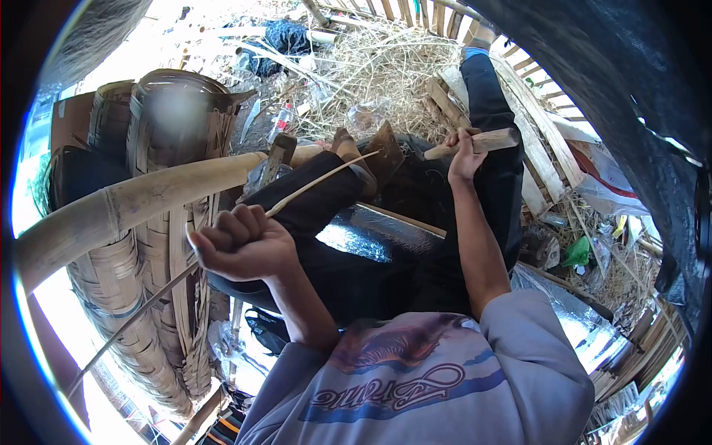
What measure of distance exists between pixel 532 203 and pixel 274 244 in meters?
0.761

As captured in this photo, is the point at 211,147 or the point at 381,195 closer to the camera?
the point at 211,147

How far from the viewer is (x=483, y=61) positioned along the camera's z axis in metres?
0.506

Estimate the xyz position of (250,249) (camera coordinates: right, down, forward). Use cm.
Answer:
(-10.4, 2.8, 18.8)

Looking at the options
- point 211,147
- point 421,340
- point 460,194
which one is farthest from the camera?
point 211,147

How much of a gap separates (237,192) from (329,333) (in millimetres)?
537

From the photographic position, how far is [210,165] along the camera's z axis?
0.407m

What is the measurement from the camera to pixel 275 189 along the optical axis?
366 mm

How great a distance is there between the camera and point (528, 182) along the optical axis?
23.70 inches

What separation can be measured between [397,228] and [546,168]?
1.965 feet

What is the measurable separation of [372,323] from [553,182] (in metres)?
0.757

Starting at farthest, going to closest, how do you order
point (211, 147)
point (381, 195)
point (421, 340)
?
point (381, 195) > point (211, 147) > point (421, 340)

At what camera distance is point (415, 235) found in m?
0.540

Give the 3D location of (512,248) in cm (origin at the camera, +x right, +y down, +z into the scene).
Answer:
(30.5, 6.0, 39.4)

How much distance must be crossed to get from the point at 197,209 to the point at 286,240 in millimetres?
423

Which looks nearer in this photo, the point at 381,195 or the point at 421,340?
the point at 421,340

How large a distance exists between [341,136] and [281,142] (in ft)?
0.595

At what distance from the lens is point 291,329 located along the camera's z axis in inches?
11.06

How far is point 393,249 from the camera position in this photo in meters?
0.543

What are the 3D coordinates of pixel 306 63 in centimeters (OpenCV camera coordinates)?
(-30.8, -82.7, 97.6)

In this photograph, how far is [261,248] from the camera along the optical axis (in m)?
0.198

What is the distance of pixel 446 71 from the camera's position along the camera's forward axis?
2.059ft
